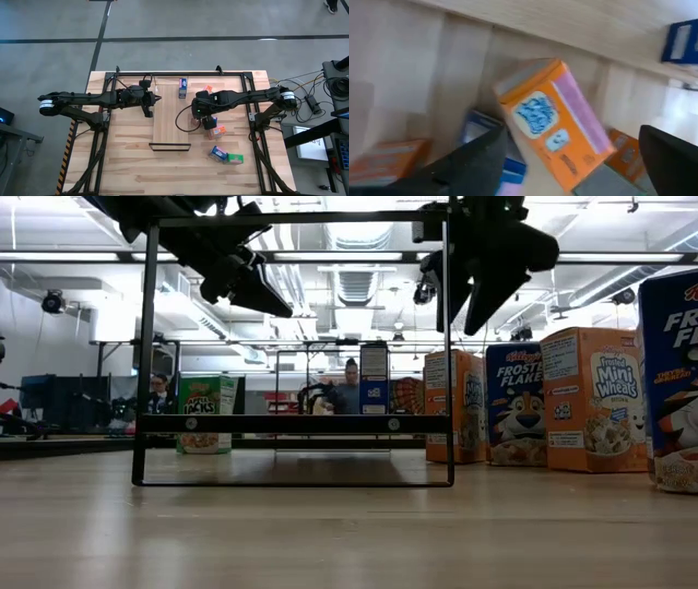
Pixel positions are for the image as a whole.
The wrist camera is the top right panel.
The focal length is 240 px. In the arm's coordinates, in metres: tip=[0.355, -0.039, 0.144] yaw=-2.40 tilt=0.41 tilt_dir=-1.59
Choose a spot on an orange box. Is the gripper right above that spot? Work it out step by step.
Orange box: at (552, 121)
Where the gripper would land: (560, 127)
Gap right in the image ≈ -0.004 m
Gap up in the image ≈ 0.004 m
Image right, in the arm's axes = (cos(yaw), sin(yaw)) = (cos(-2.40), sin(-2.40)) = (-0.737, -0.675)
Image up, in the arm's axes = (-sin(yaw), cos(yaw)) = (0.675, -0.737)
Move = gap right * image right + gap up * image up = -0.004 * (-0.737, -0.675) + 0.004 * (0.675, -0.737) = (0.006, 0.000) m
Goal = tip + move = (0.355, -0.039) + (0.006, 0.000) = (0.361, -0.039) m
Distance to move = sqrt(0.006^2 + 0.000^2) = 0.006 m
Lined up (within 0.02 m)? 0.006 < 0.02, so yes
